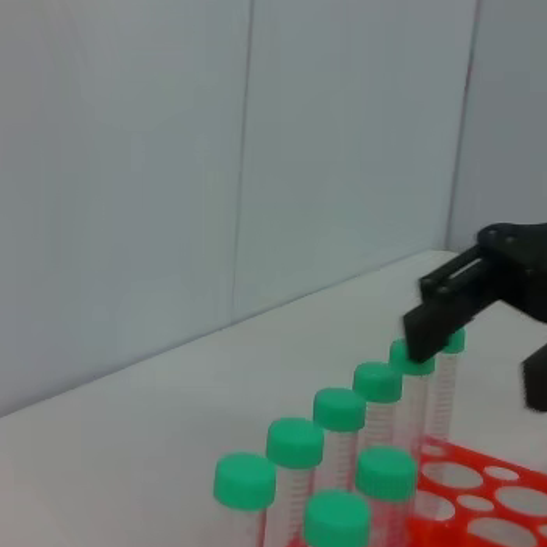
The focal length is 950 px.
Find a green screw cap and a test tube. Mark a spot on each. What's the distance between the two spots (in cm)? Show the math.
Green screw cap: pixel (335, 522), depth ≈ 29.8 cm
Test tube: pixel (247, 476), depth ≈ 32.0 cm
Difference in the image plane ≈ 2.9 cm
Depth difference = 32.0 - 29.8 = 2.2 cm
Straight-line distance = sqrt(difference in the image plane^2 + depth difference^2) = sqrt(2.9^2 + 2.2^2) = 3.6 cm
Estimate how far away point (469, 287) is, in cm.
42.2
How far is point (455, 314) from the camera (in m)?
0.420
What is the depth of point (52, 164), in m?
0.595
